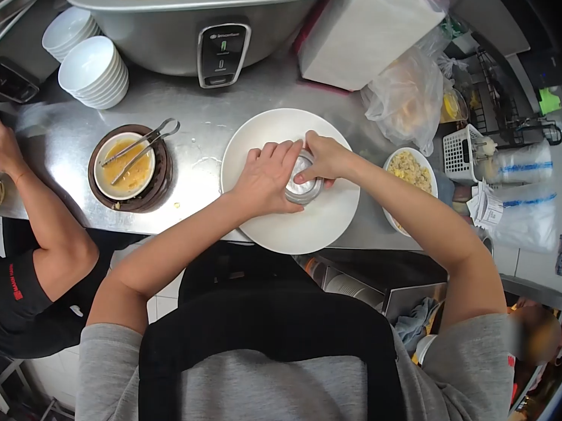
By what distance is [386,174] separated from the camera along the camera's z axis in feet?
0.90

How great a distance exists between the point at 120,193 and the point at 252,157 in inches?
8.84

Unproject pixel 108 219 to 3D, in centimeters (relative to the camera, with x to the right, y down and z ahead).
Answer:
(-31.2, 1.3, 33.9)

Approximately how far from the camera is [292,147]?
14.23 inches

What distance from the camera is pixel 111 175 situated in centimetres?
30.4

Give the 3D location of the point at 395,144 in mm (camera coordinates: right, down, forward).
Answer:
(283, -162, 503)

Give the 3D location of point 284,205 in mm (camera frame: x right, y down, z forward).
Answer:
(6, -7, 364)

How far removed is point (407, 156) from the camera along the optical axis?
476 mm

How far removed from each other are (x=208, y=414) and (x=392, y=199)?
28.4cm

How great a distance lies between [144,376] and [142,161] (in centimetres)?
31.4

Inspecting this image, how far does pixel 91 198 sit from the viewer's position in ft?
1.10

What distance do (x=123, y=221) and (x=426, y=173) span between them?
2.217 ft

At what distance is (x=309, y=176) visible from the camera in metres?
0.37

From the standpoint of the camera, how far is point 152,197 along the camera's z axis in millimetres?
314

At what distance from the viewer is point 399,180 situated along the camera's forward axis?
0.26m

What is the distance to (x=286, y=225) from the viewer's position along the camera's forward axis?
402mm
